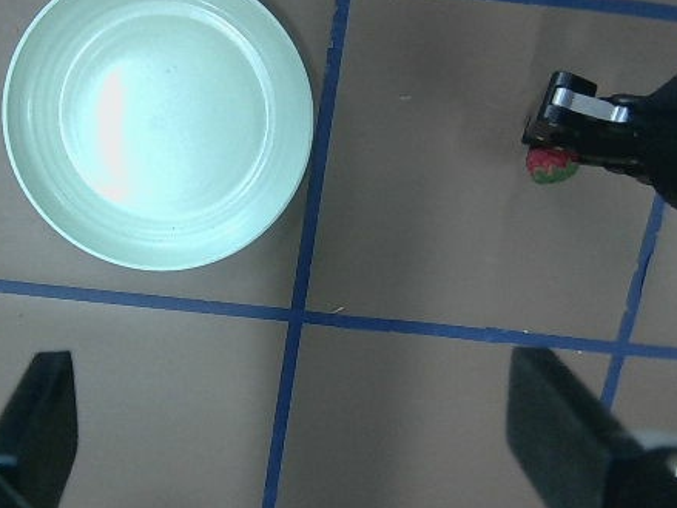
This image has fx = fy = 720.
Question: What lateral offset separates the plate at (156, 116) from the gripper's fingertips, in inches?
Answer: Left by 2.9 in

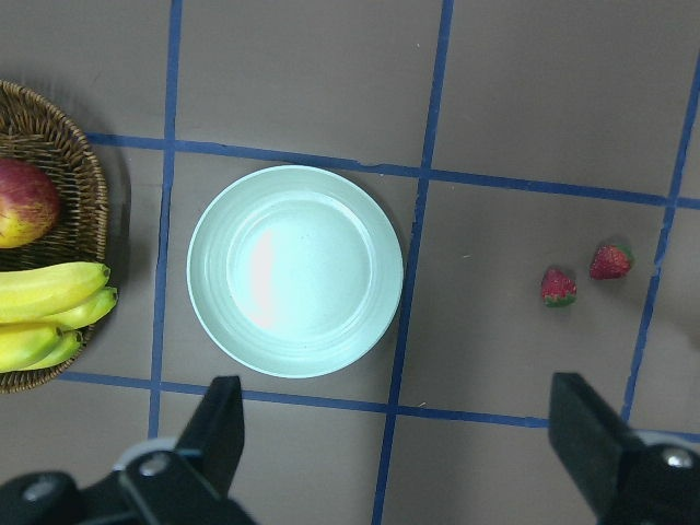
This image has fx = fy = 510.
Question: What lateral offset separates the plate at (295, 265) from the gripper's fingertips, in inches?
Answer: Left by 3.1 in

